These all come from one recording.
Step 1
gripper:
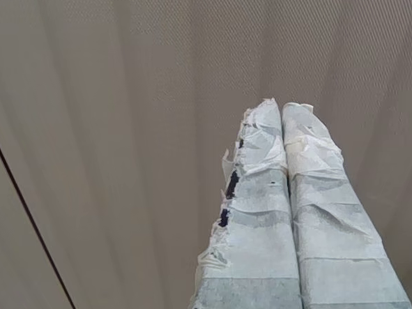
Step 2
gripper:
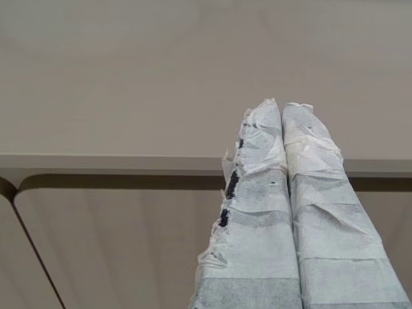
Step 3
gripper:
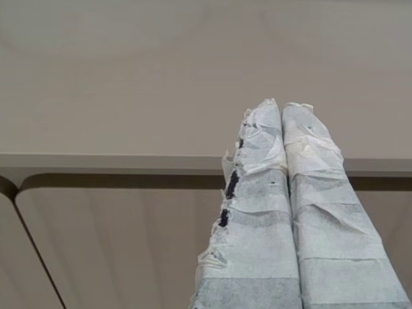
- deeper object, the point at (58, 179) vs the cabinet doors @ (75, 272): the cabinet doors @ (75, 272)
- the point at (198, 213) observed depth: 39 cm
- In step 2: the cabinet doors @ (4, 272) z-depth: 47 cm
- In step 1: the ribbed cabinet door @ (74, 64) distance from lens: 30 cm
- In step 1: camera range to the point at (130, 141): 35 cm
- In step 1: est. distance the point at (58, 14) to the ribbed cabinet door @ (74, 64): 4 cm
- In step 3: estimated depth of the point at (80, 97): 40 cm
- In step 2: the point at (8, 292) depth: 50 cm
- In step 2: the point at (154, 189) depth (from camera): 36 cm
